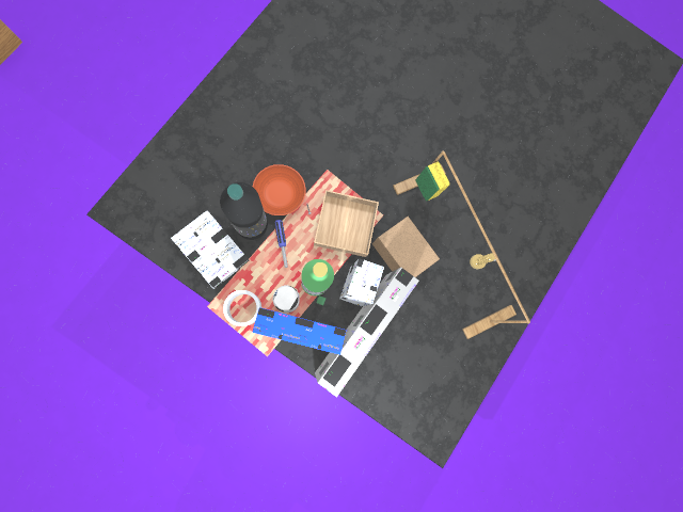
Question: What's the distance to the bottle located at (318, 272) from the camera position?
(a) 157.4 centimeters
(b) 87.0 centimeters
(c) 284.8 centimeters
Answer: b

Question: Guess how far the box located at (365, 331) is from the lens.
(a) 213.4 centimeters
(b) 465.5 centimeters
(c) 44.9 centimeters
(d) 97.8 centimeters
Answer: d

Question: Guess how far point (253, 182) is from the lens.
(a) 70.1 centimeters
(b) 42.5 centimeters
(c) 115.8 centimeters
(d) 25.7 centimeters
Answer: c

